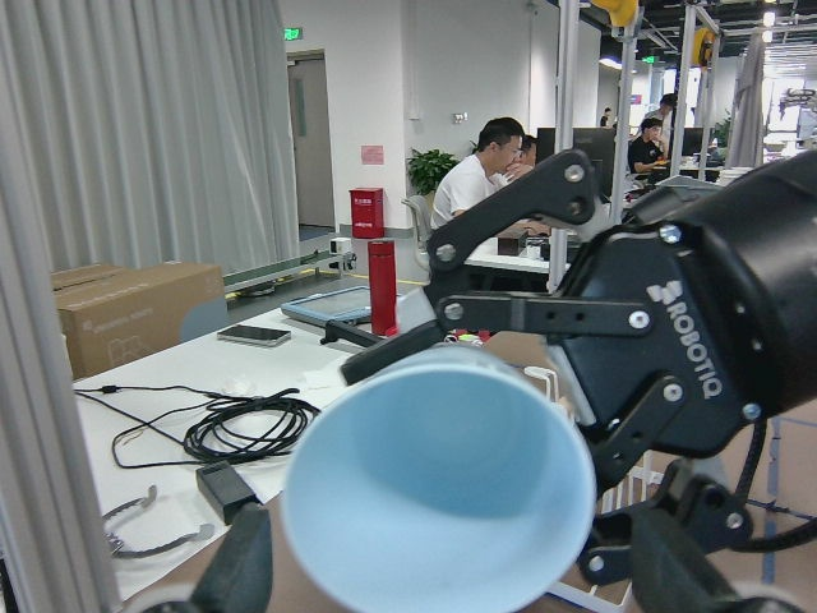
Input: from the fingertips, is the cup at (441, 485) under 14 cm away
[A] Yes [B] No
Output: [A] Yes
